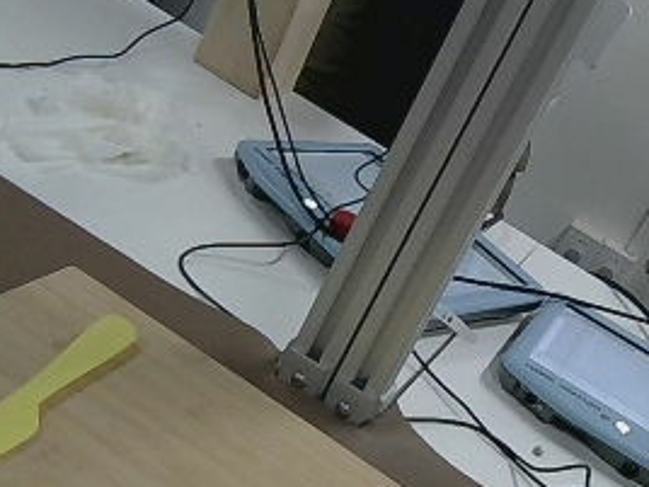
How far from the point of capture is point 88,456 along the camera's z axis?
0.54 meters

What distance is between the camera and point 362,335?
64.8 centimetres

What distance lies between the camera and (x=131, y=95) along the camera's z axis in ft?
3.63

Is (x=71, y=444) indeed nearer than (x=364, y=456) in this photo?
Yes

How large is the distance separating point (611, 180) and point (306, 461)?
2.04 m

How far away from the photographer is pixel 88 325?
0.63 metres

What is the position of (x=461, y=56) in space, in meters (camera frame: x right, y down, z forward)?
(0.071, -0.097, 0.582)

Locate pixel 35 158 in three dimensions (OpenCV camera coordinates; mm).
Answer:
(-248, -73, 1021)

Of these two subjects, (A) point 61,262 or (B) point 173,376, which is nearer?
(B) point 173,376

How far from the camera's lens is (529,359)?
3.306 feet

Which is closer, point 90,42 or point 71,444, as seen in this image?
point 71,444

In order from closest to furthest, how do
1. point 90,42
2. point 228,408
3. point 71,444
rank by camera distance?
point 71,444
point 228,408
point 90,42

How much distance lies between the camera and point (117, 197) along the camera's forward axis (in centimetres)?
101.9

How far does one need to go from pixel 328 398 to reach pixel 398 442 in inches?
1.94

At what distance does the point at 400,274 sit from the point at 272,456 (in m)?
0.12

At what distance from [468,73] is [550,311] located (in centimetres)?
57.5

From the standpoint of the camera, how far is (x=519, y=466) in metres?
0.90

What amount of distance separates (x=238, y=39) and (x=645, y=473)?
0.70 meters

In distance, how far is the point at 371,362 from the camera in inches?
25.67

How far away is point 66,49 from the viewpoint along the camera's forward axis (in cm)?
125.5

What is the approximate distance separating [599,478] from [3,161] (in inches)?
22.62

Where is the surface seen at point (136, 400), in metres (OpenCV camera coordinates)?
(-0.095, 0.081, 0.589)

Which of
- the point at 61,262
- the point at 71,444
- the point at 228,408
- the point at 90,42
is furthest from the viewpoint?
the point at 90,42
